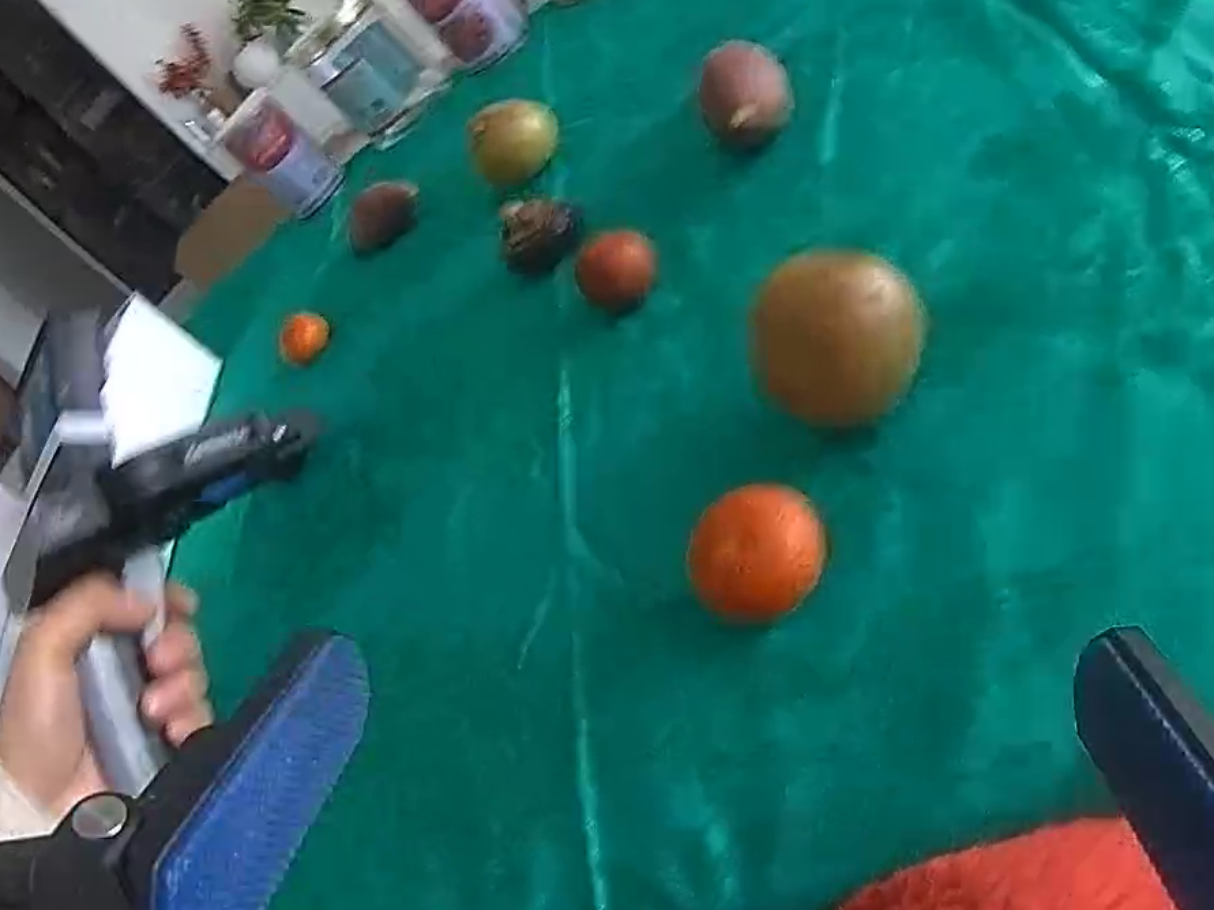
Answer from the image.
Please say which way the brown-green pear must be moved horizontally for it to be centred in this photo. left
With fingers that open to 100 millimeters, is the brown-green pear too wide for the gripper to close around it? no
